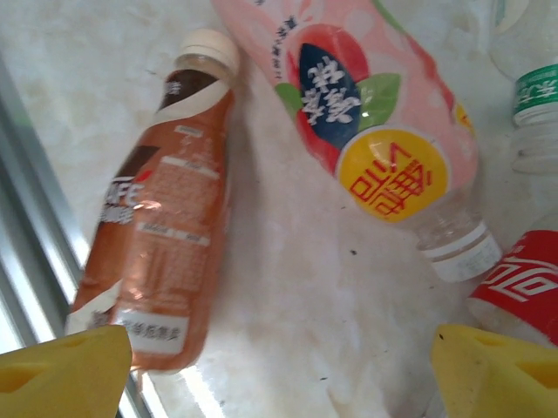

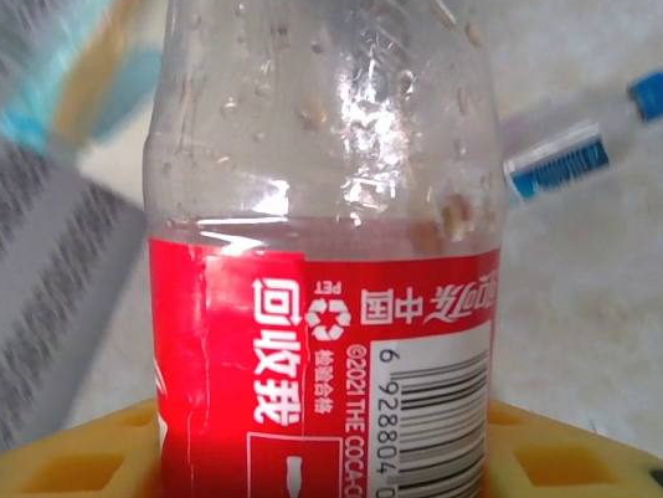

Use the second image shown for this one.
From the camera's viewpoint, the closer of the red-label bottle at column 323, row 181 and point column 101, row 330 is the red-label bottle at column 323, row 181.
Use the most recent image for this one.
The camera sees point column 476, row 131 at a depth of 2.6 in.
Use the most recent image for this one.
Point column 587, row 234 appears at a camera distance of 13.8 in.
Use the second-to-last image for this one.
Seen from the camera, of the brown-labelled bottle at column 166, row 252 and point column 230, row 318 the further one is point column 230, row 318.
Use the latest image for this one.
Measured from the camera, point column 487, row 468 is 2.6 in away.
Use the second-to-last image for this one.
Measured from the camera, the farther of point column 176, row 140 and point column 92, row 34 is point column 92, row 34.
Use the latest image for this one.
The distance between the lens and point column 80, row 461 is 2.7 in.
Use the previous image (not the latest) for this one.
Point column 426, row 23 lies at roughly 8.2 in from the camera.
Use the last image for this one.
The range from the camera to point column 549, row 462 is 2.8 in.
